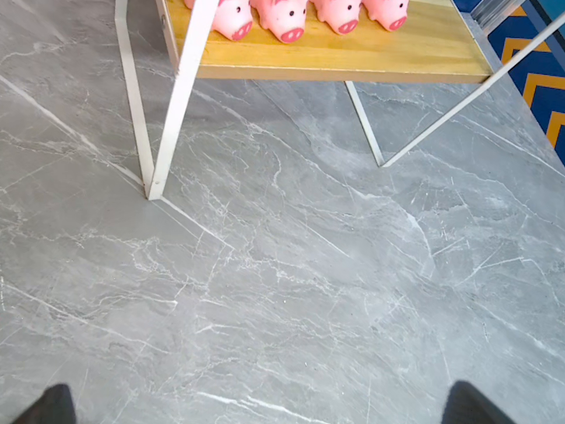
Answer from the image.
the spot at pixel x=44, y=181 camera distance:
31.6 cm
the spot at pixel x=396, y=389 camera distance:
38.5 cm
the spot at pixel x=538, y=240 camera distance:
56.4 cm
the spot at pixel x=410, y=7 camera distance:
34.5 cm
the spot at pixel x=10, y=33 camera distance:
34.9 cm
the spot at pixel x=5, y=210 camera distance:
29.6 cm
